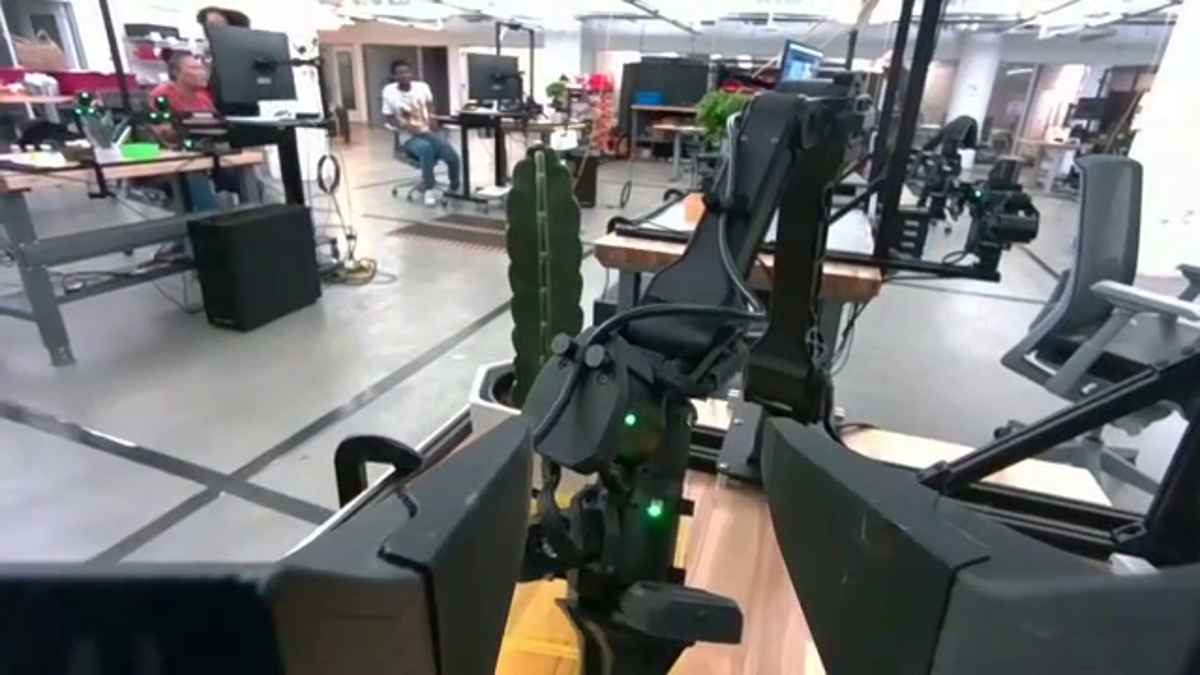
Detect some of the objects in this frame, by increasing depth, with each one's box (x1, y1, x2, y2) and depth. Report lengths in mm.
1. green cactus: [506, 146, 583, 407]; 529 mm
2. white plant pot: [469, 362, 519, 435]; 543 mm
3. grey office chair: [1001, 156, 1200, 493]; 1827 mm
4. black monitor: [778, 39, 823, 81]; 2823 mm
5. wooden desk: [0, 150, 264, 193]; 2897 mm
6. black computer tower: [189, 204, 321, 332]; 3203 mm
7. black monitor: [206, 26, 296, 112]; 3490 mm
8. brown floor mat: [392, 223, 506, 251]; 5152 mm
9. green leafy plant: [546, 79, 570, 111]; 5311 mm
10. black monitor: [467, 54, 525, 101]; 5355 mm

